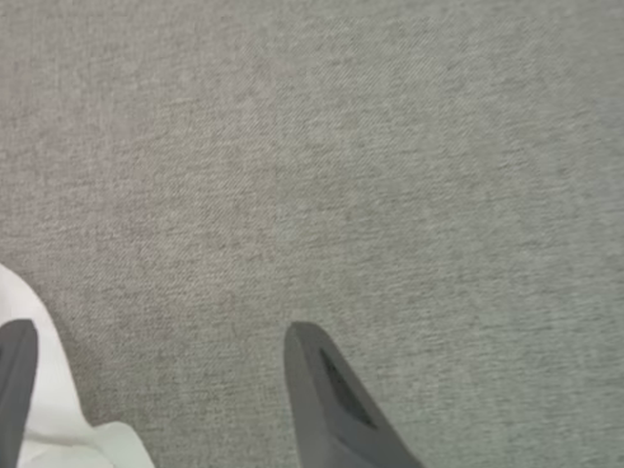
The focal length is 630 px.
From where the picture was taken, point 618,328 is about 0.171 metres away.
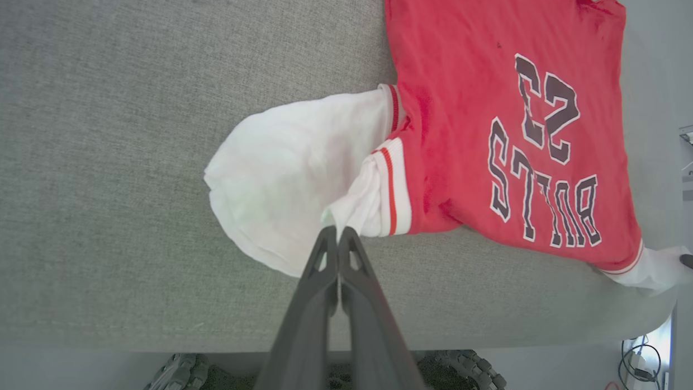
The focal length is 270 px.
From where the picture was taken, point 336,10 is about 0.175 metres away.
